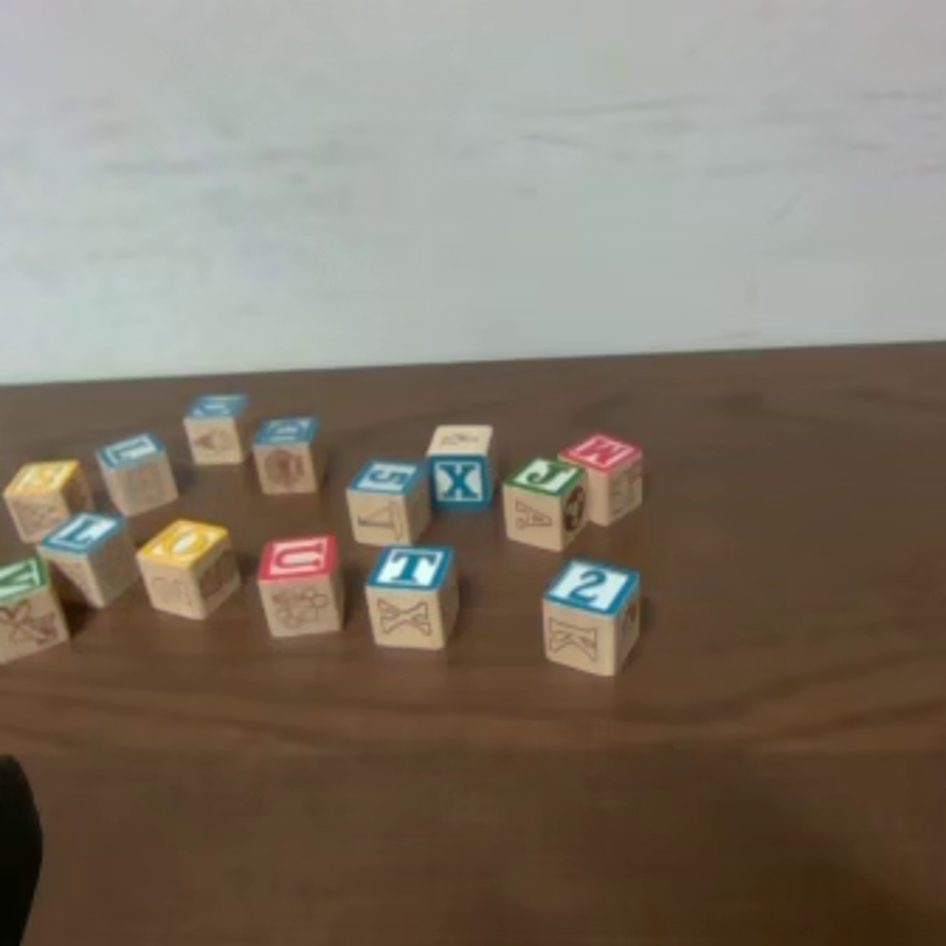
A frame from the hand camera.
If I put my fingers on the left side of the wooden block seen at [302, 567], from the camera's view, are they between the wooden block seen at [302, 567] and the cube seen at [595, 592]? -> no
Counting the cube seen at [595, 592] and the wooden block seen at [302, 567], how many lie further left in the image than the wooden block seen at [302, 567]: one or none? -> none
